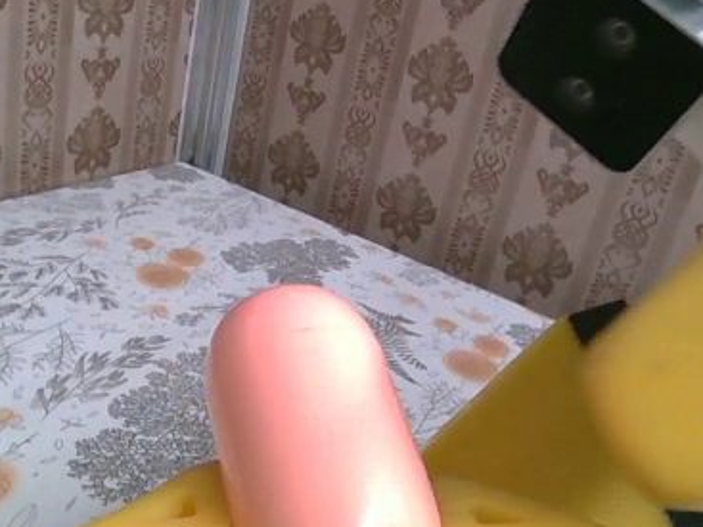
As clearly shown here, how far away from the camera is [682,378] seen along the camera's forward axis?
66mm

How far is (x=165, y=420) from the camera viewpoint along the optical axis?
41.2cm

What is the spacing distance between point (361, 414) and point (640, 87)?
0.11 meters

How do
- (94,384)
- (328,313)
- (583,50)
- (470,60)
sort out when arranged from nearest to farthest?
(328,313) < (583,50) < (94,384) < (470,60)

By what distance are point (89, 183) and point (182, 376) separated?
1.206 ft

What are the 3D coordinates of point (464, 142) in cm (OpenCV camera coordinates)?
(10.7, -11.5, 71.0)

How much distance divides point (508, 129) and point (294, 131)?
24.0cm

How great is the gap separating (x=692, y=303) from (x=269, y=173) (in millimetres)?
789

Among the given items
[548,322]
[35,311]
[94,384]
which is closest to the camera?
[94,384]

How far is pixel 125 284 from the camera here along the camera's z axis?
0.54 metres

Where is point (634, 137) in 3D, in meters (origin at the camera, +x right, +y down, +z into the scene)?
(0.060, -0.027, 0.160)

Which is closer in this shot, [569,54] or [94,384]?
[569,54]

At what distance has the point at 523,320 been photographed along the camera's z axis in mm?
630

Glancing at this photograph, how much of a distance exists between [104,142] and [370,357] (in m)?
0.72

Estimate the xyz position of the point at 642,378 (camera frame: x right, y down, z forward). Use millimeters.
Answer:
(26, 10, 68)

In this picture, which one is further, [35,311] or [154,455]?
[35,311]

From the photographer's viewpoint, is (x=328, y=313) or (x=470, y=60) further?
(x=470, y=60)

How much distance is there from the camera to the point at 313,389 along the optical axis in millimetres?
76

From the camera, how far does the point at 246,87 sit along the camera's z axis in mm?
823

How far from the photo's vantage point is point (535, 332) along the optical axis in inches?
24.26

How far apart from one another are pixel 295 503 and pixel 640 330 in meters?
0.04

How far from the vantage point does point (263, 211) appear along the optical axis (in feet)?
2.38

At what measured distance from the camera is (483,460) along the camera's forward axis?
145mm
